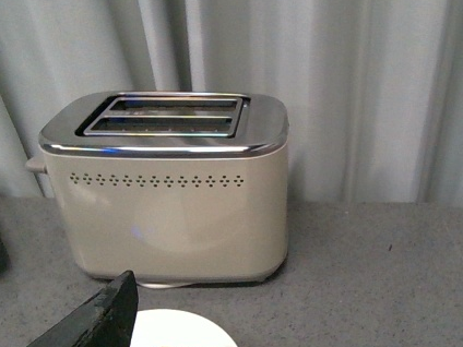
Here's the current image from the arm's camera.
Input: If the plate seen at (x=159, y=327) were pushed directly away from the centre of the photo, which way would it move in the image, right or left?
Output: left
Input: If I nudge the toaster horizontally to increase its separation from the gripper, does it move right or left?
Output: left
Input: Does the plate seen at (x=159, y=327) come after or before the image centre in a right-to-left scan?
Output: after
